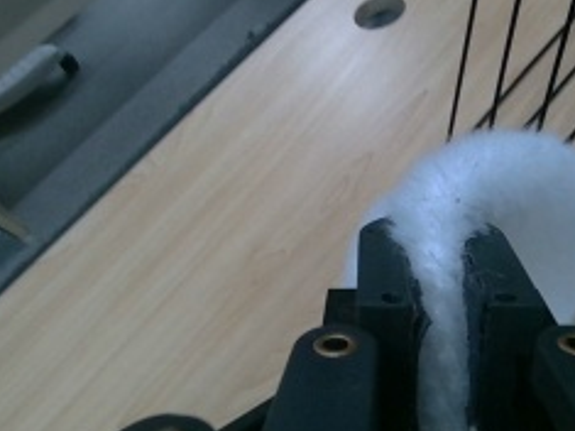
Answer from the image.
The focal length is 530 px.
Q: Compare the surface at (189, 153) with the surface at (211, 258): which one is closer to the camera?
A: the surface at (211, 258)
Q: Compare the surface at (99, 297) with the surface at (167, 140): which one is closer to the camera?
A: the surface at (99, 297)
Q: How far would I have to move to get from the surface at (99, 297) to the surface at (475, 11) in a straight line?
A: roughly 364mm
